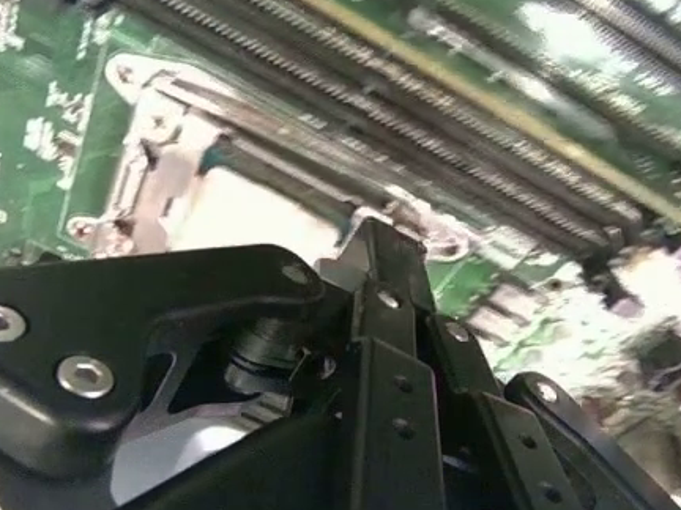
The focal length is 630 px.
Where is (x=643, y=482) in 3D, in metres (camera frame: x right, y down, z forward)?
(0.051, 0.038, 0.102)

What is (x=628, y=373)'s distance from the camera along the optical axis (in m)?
0.19

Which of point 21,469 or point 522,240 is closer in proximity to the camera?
point 21,469

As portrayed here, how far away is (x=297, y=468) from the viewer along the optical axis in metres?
0.08

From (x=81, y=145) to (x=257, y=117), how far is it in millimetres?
54

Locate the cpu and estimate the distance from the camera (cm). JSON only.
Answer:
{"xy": [245, 221], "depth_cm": 17.0}

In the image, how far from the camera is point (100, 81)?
6.32 inches

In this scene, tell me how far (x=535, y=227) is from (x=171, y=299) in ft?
0.34

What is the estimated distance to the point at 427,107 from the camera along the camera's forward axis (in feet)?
0.49

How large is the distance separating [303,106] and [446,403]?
0.270 ft

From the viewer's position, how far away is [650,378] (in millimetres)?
179

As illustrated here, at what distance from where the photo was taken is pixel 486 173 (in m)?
0.16

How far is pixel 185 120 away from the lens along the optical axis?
0.16 meters

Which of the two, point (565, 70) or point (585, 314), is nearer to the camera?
point (565, 70)

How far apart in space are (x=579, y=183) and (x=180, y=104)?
0.327 feet

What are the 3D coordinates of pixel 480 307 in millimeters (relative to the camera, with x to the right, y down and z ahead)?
(40, 15, 179)

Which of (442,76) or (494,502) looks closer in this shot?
(494,502)

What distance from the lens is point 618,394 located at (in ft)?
0.64
